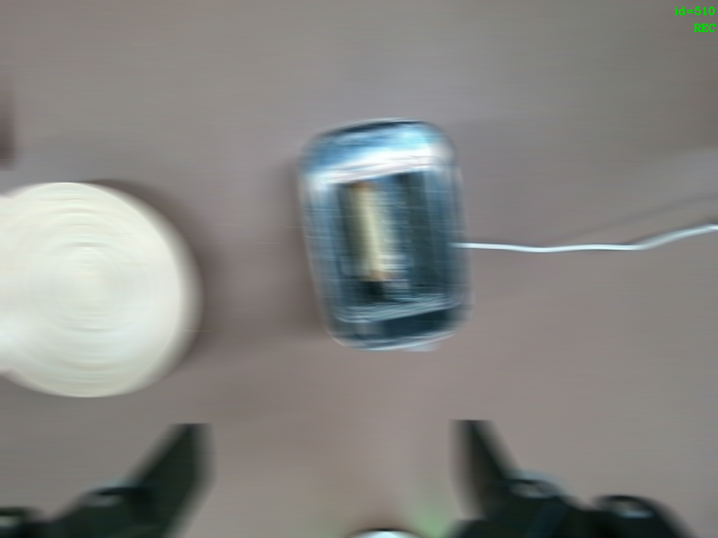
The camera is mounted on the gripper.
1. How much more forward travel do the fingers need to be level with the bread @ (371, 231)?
About 12.2 inches.
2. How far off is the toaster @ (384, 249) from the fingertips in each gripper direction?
1.5 inches right, 1.8 inches up, 12.3 inches forward.
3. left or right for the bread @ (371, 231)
Right.
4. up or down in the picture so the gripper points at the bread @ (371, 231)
Up.
